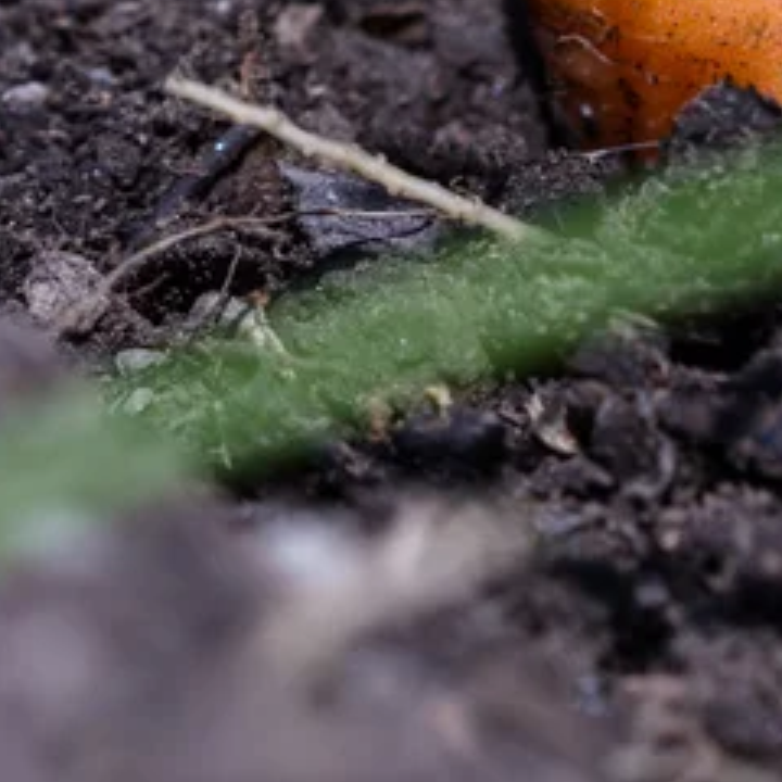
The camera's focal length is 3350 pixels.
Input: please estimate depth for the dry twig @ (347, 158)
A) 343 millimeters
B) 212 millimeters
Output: B) 212 millimeters
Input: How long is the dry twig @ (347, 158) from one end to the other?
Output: 25 millimeters.
